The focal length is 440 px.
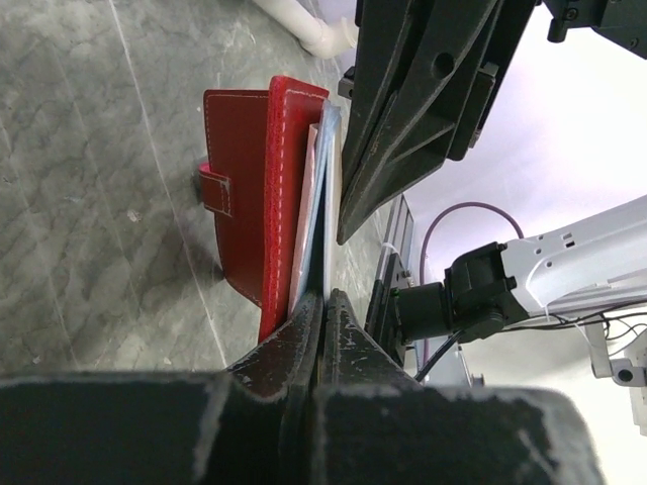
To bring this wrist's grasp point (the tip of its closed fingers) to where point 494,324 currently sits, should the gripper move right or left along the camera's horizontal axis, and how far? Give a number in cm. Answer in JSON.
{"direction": "right", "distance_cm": 17.4}

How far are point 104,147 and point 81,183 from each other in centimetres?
2.5

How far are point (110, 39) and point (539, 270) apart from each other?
15.51 inches

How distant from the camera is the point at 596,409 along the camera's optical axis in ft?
3.083

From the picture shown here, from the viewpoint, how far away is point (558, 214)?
2.268ft

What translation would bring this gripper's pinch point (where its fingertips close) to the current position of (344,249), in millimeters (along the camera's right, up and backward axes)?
(19, 12, -292)

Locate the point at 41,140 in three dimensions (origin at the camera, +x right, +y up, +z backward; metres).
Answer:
(-0.109, 0.040, -0.175)

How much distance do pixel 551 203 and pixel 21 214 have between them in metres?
0.711

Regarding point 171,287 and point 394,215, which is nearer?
point 171,287

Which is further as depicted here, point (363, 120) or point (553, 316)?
point (553, 316)

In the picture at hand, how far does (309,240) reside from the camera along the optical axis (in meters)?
0.136

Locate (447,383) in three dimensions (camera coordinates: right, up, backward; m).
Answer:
(0.209, -0.238, -0.722)

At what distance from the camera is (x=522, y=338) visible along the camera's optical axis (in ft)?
3.241

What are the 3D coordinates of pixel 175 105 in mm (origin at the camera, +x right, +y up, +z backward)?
(-84, 79, -255)

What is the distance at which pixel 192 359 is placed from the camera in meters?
0.218

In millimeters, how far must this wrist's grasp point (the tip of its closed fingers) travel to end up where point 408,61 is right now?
101

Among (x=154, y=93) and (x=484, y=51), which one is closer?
(x=484, y=51)

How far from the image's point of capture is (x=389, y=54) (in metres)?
0.170

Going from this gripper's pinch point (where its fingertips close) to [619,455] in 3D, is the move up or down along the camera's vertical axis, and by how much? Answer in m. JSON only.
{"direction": "down", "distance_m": 0.466}

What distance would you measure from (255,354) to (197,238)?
0.548 feet

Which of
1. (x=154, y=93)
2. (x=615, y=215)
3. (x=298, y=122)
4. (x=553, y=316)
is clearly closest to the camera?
(x=298, y=122)

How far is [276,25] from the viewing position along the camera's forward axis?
1.375 feet

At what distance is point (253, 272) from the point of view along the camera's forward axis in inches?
8.50

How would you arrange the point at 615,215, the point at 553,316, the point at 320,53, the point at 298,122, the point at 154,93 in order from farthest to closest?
1. the point at 553,316
2. the point at 320,53
3. the point at 615,215
4. the point at 154,93
5. the point at 298,122

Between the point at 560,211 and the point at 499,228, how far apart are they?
0.098m

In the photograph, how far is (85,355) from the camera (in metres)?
0.169

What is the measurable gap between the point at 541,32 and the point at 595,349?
0.583m
